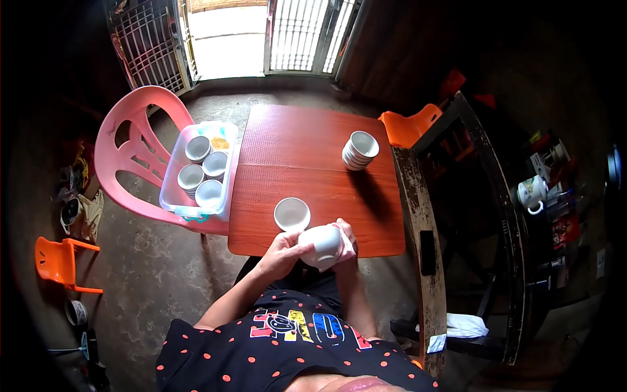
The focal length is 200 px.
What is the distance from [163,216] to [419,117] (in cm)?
159.9

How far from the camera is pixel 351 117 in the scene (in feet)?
2.720

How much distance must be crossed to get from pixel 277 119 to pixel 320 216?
1.321 ft

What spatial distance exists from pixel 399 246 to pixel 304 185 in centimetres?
38.4

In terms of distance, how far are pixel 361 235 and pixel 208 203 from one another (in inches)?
19.80

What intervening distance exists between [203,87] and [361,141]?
4.867ft

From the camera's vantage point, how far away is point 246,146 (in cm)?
66.9

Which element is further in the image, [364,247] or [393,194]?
[393,194]

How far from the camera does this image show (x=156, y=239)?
0.941 metres

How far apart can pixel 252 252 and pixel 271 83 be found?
1.451 meters

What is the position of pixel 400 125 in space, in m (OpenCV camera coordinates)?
(0.623, -0.497, 1.283)

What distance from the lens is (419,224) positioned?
0.711m

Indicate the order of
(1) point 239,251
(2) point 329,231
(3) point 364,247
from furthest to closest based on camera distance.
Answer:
(3) point 364,247 → (1) point 239,251 → (2) point 329,231

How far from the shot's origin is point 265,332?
0.800ft

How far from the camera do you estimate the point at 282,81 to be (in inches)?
58.58

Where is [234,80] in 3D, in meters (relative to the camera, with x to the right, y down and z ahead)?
(-0.662, -0.958, 1.396)

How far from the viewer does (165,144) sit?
1316 mm

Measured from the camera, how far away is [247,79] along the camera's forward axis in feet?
4.669

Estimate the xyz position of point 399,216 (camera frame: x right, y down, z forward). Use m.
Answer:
(0.308, 0.079, 0.674)

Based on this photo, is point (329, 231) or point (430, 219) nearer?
point (329, 231)

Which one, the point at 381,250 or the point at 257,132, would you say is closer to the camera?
the point at 381,250

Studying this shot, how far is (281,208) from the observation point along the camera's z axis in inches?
22.83

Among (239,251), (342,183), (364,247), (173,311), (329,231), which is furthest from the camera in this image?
(173,311)
